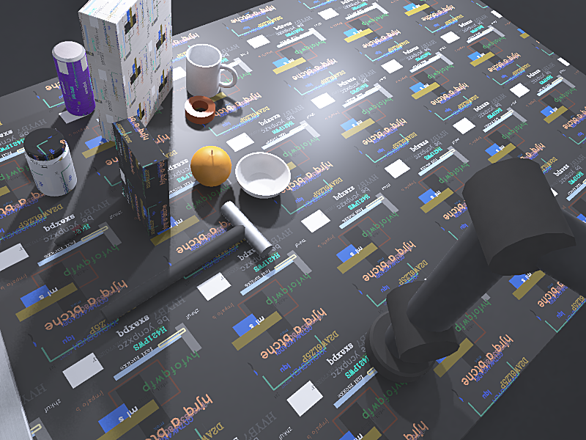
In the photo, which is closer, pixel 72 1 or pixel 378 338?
pixel 378 338

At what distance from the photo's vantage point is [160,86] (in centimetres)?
101.5

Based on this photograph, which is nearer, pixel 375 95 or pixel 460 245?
pixel 460 245

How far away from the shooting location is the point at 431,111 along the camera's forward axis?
1170 mm

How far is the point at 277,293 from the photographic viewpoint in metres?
0.855

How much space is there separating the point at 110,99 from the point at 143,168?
22.4 centimetres

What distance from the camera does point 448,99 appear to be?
3.946 ft

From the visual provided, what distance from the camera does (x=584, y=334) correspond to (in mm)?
1621

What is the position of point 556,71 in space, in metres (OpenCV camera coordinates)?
(0.663, -0.373, 1.334)

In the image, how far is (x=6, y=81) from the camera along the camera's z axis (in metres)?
1.817

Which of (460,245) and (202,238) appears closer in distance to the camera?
(460,245)

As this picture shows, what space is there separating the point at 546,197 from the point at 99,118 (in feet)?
2.435

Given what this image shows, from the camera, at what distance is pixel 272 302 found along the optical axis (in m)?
0.845

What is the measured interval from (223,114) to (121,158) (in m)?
0.299

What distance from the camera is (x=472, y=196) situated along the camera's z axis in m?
0.542

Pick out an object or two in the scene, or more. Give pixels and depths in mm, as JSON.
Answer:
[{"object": "can", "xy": [74, 78], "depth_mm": 920}, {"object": "box", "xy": [127, 58], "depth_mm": 835}, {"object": "jar", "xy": [50, 161], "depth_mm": 820}]

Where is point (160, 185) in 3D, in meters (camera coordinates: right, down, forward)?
(-0.197, -0.052, 0.788)

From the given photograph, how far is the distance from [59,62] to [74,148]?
0.149 m
